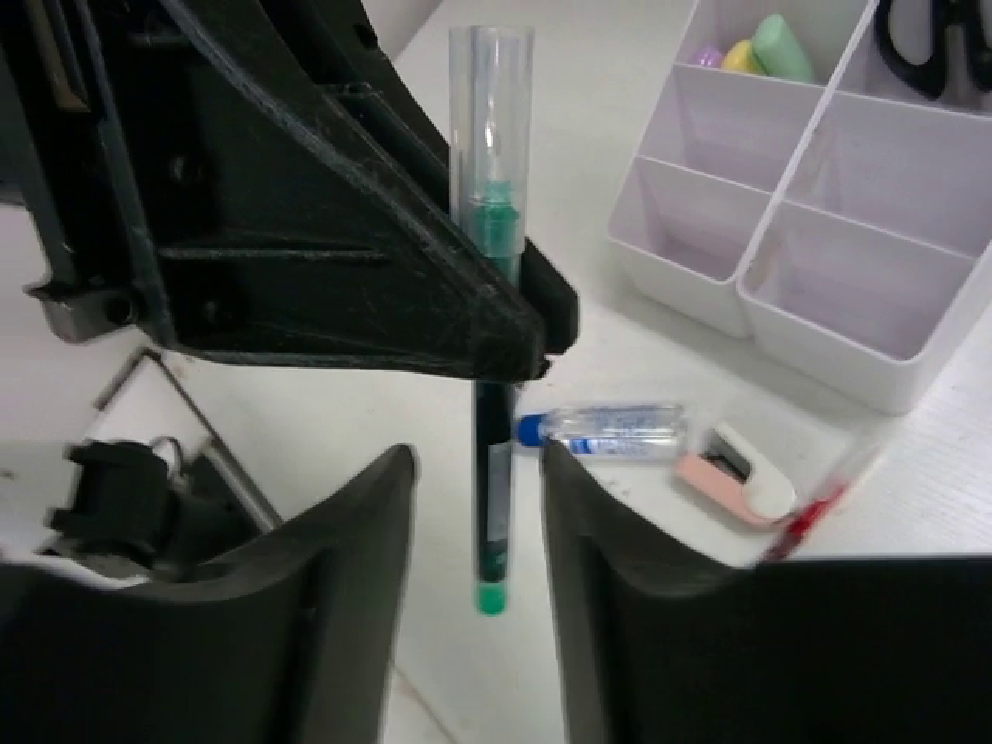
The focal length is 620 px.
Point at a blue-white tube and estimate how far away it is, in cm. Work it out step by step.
Pixel: (614, 427)
Opposite edges: (602, 405), (602, 456)
Size in pixels = 456 - 405 = 51 px
True size ≈ 3.2 cm
Depth = focal length × true size / size in pixels = 620 × 3.2 / 51 = 38.9 cm
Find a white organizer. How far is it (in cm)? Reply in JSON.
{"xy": [806, 262], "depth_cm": 33.7}
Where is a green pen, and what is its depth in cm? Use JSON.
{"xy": [495, 467], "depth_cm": 14.3}
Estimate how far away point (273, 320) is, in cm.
14.0
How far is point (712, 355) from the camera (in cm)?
39.0
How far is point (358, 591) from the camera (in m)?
0.09
